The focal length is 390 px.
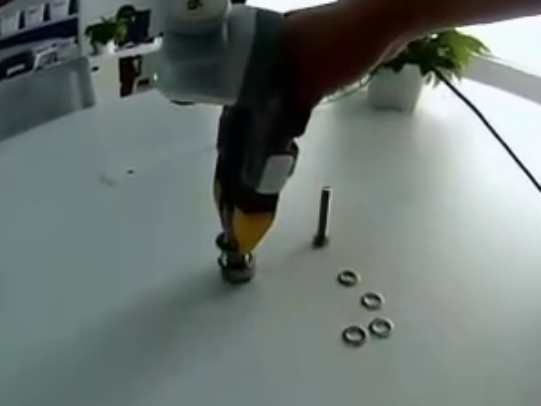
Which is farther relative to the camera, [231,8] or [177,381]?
[177,381]

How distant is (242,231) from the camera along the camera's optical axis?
11.44 inches

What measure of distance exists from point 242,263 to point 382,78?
0.728 m

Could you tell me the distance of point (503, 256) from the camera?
370 mm

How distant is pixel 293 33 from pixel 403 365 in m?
0.241

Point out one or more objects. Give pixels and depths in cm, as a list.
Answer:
- bolts (373, 299): 31.0 cm

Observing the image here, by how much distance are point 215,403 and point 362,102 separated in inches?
35.54

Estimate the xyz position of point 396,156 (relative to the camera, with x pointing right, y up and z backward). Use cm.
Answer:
(20.8, 8.3, -62.5)

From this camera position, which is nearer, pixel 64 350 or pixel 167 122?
pixel 64 350

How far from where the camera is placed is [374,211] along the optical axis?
449 mm

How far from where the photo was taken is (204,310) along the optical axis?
0.993 feet

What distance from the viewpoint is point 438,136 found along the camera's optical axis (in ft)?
2.511

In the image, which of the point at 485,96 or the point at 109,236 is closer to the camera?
the point at 109,236

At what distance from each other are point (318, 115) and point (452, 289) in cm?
58.8

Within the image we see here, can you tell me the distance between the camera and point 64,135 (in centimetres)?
80.4

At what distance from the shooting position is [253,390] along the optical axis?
0.765 feet

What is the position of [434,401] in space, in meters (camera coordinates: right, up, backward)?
(0.109, -0.132, -0.216)

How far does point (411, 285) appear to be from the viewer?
0.326 meters
